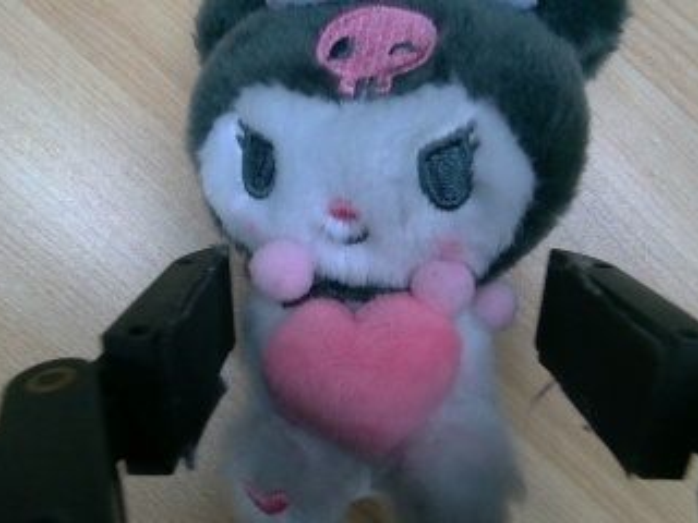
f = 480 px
The straight-line distance between the little plush seen at [380, 219] and the spot at [299, 399] is 3 cm.
Between the spot at [507, 408] and the little plush seen at [380, 219], the one closer to the camera is the little plush seen at [380, 219].
The estimated depth of the spot at [666, 341] from the camera is 6 cm.
The spot at [62, 216] sits 12 cm from the camera.
